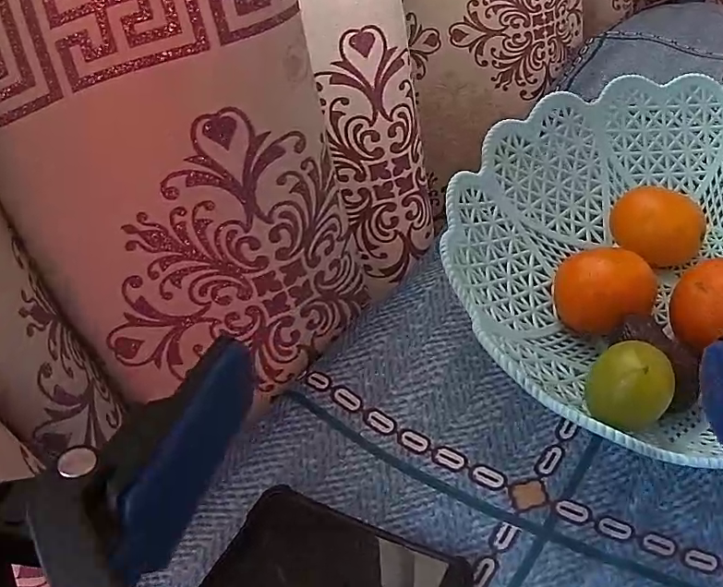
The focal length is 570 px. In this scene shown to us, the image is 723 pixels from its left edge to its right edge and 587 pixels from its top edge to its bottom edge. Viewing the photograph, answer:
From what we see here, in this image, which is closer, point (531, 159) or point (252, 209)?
point (252, 209)

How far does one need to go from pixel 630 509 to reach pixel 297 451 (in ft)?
0.398

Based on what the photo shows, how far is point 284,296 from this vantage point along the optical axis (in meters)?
0.222

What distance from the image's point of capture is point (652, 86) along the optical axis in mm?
248

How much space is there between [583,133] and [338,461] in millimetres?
190

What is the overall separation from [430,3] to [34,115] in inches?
12.33

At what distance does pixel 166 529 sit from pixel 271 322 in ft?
0.476

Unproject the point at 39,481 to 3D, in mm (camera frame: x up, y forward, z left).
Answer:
(-31, 75, 51)

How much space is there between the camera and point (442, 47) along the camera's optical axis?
401mm

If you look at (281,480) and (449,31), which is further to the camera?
(449,31)

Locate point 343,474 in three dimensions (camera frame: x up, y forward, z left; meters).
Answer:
(-0.068, 0.205, 0.008)

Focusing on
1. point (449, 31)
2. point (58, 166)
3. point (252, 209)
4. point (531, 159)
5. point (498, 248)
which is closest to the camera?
point (58, 166)

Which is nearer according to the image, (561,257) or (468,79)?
(561,257)

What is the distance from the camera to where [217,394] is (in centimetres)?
10.5

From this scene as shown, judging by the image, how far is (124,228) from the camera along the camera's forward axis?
18.6 centimetres

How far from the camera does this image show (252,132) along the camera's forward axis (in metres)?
0.180

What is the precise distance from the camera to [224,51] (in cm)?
16.0

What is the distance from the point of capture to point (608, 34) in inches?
16.02

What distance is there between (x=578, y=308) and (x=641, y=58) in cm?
27.4

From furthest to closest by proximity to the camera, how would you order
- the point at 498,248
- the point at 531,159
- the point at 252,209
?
the point at 531,159 → the point at 498,248 → the point at 252,209

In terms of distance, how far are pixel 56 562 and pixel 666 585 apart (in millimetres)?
164

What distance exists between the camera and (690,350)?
186mm

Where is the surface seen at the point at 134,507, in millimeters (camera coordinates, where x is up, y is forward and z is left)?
(-32, 76, 34)
